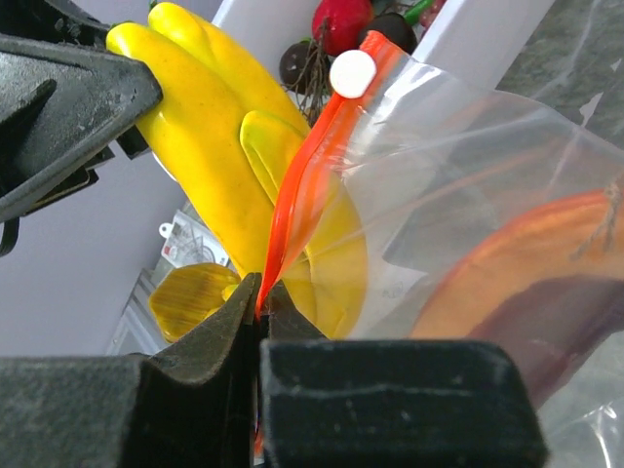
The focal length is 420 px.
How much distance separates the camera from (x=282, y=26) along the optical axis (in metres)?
0.53

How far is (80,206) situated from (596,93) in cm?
64.7

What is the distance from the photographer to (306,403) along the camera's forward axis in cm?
3.0

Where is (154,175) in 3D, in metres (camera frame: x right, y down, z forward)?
(-0.262, -0.096, 0.684)

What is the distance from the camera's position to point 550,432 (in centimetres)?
32.2

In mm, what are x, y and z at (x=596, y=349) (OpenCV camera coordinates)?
(203, 83, 317)

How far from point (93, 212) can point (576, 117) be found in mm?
629

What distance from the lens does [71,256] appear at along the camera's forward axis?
64.4 cm

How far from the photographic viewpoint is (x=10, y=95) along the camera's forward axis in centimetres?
12.7

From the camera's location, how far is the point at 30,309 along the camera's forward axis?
63.2 centimetres

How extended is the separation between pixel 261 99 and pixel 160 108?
1.47 inches

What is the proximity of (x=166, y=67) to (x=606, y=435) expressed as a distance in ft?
1.17

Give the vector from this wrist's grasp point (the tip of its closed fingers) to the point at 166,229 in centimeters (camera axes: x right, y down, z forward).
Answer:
(-23.4, -2.6, 56.3)

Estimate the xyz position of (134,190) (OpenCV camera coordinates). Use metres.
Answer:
(-0.291, -0.071, 0.670)

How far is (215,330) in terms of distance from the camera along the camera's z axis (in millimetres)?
91

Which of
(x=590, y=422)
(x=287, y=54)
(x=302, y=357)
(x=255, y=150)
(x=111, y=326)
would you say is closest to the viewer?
(x=302, y=357)

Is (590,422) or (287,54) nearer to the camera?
(590,422)

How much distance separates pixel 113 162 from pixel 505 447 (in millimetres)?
689

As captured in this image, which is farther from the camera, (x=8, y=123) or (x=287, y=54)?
(x=287, y=54)

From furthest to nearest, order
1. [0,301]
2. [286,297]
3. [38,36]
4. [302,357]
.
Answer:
[0,301]
[38,36]
[286,297]
[302,357]

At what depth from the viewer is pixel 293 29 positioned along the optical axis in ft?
1.78

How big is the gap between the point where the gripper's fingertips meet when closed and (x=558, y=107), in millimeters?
345

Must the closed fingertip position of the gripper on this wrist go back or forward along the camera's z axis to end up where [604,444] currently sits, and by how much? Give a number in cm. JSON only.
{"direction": "forward", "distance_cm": 15.4}

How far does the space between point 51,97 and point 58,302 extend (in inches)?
25.49

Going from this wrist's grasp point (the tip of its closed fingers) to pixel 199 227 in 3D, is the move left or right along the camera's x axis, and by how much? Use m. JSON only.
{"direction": "left", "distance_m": 0.162}

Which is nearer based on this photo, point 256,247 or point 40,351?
point 256,247

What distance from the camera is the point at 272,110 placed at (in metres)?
0.15
